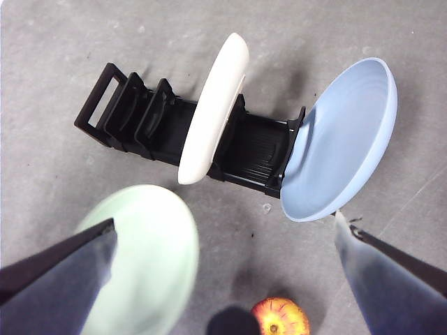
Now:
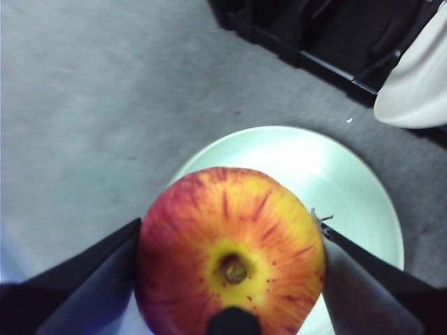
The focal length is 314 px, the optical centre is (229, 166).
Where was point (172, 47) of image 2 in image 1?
[77, 165]
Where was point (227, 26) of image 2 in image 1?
[108, 145]
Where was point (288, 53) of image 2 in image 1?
[145, 153]
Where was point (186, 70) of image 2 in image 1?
[89, 177]
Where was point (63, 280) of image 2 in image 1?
on the gripper
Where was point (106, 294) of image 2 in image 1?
on the gripper
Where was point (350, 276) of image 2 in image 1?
on the gripper
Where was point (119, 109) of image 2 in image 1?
[48, 215]
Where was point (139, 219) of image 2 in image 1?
on the gripper
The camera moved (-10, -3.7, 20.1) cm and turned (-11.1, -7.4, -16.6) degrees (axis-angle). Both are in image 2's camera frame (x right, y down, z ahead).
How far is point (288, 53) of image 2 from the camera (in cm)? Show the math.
Match in image 1: (145, 153)
Lens distortion: small
Without the rotation = (145, 153) rotated by (11.1, 7.4, 16.6) degrees = (201, 74)
Shift in x = 201 - 288 = -87 px
Pixels from centre = 201 - 229 = -28 px
Depth = (focal length · move right - pixels from centre · move ahead) / shift = (314 · (-10) - (-28) · 20.1) / (-87) = (-3140 - (-562.8)) / (-87) = -2577.2 / (-87) = 29.6 cm
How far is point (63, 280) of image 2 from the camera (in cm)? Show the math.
Match in image 1: it moves with the camera, so can't triangulate
Depth by eye ≈ 8.1 cm
